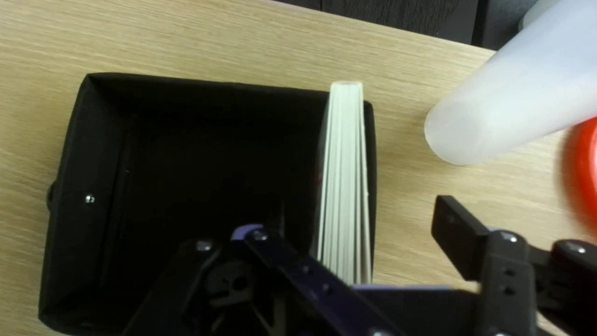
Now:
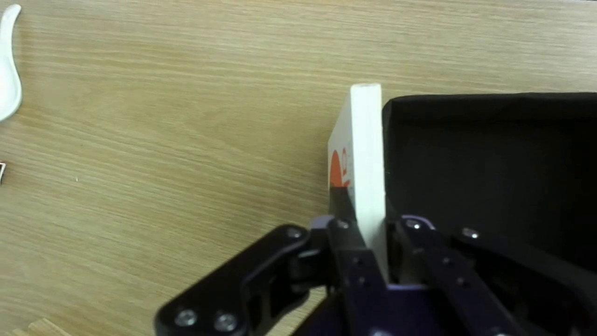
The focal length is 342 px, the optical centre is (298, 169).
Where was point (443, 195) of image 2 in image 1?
[203, 201]
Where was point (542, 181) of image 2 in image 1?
[302, 189]
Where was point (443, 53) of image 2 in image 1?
[222, 51]
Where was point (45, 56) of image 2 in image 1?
out of view
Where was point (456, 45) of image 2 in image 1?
[235, 45]
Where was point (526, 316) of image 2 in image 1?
on the gripper
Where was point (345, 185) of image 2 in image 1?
moved
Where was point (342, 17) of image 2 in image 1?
[121, 0]
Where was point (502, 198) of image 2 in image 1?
[262, 206]
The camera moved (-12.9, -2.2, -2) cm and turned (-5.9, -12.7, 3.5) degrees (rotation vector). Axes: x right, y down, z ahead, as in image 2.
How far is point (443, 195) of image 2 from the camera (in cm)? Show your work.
In image 1: (203, 201)
Lens distortion: small
Corrected for the turn = (203, 201) rotated by (5.9, 12.7, -3.5) degrees = (282, 168)
Disparity in x = 282 - 443 = -161 px
Pixels from centre = 282 - 298 = -16 px
Depth = (focal length * move right - pixels from centre * move ahead) / disparity = (342 * (-12.9) - (-16) * (-2)) / (-161) = (-4411.8 - 32) / (-161) = -4443.8 / (-161) = 27.6 cm
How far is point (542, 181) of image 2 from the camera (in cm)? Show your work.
In image 1: (302, 189)
Lens distortion: small
Corrected for the turn = (302, 189) rotated by (5.9, 12.7, -3.5) degrees = (379, 151)
Disparity in x = 379 - 542 = -163 px
Pixels from centre = 379 - 298 = 81 px
Depth = (focal length * move right - pixels from centre * move ahead) / disparity = (342 * (-12.9) - 81 * (-2)) / (-163) = (-4411.8 - (-162)) / (-163) = -4249.8 / (-163) = 26.1 cm
